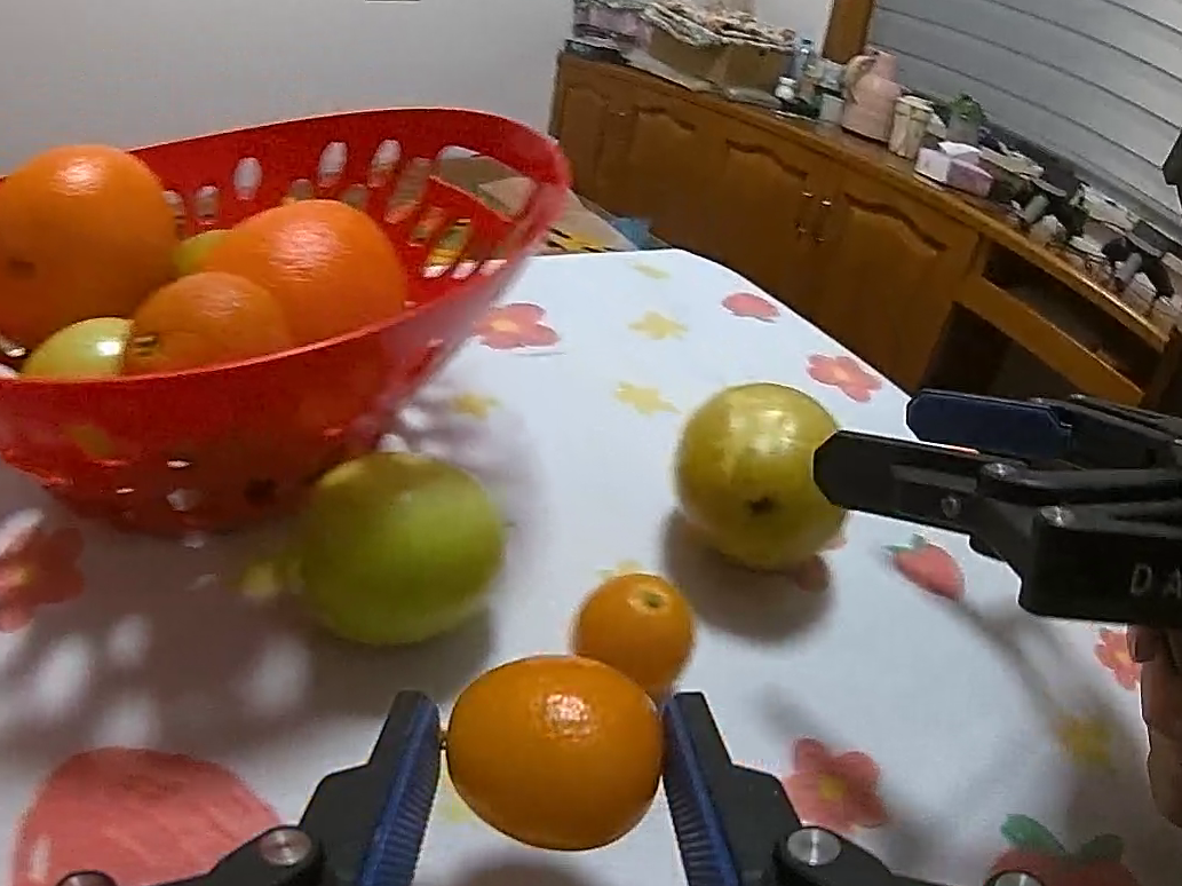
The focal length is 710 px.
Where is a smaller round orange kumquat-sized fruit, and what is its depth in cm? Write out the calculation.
Location: (633, 616)
Endpoints: (585, 596), (690, 657)
Apparent size = √((690 − 585)² + (657 − 596)²) = 121 px
Physical size ≈ 3.0 cm
Depth = focal length × physical size ÷ apparent size = 710 × 3.0 ÷ 121 = 17.6 cm
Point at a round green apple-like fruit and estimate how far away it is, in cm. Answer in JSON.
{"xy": [402, 547], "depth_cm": 15.7}
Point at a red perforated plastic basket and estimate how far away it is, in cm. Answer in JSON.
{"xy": [196, 445], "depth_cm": 13.8}
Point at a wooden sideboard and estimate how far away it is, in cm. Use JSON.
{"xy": [848, 228], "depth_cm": 130.9}
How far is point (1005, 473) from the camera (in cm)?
12.5
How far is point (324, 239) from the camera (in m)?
0.188
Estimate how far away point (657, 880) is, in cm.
14.8
